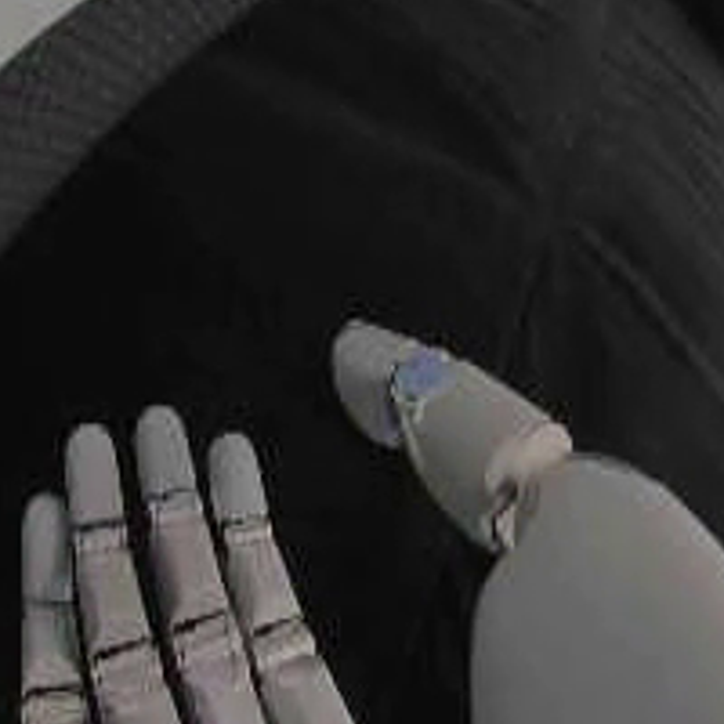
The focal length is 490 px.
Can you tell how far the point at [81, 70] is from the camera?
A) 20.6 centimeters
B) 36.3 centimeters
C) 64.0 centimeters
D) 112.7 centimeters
A)
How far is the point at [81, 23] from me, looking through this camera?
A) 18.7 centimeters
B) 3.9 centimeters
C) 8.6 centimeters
A)
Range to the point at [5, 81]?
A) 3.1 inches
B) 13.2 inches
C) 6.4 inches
C)
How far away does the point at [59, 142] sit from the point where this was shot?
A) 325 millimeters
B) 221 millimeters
B)
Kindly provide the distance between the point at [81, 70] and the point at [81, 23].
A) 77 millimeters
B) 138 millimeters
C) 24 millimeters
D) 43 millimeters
C)
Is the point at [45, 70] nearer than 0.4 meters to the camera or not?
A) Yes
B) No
A)
